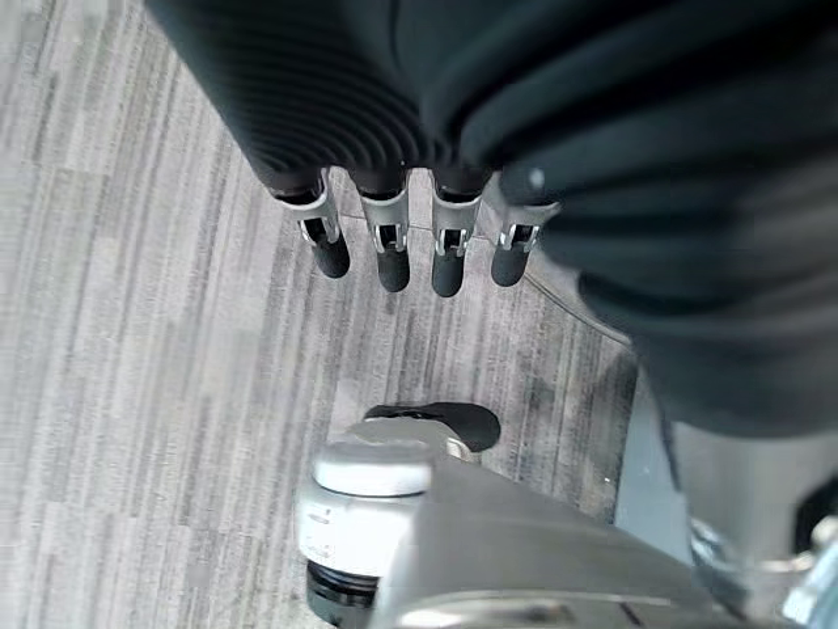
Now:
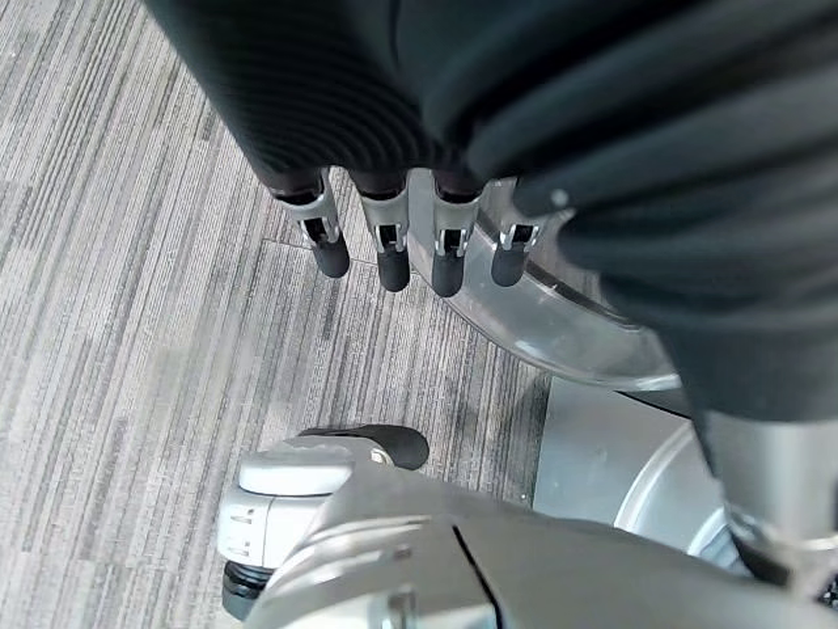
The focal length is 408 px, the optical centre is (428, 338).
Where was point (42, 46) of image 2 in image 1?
[104, 29]
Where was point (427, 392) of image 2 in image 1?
[497, 367]
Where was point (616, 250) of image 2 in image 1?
on the gripper
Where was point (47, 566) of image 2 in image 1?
[153, 531]
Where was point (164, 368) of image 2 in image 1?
[240, 348]
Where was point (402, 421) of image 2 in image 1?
[471, 398]
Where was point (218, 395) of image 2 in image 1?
[289, 373]
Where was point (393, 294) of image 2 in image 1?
hidden
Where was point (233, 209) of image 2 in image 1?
hidden
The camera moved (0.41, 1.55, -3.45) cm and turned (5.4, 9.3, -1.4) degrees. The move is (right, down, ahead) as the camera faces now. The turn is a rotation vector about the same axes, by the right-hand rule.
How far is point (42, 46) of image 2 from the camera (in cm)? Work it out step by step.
Match in image 1: (104, 29)
Lens distortion: too large to triangulate
Estimated depth ≈ 56.3 cm
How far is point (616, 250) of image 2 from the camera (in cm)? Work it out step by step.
Match in image 1: it moves with the camera, so can't triangulate
Estimated depth ≈ 7.3 cm
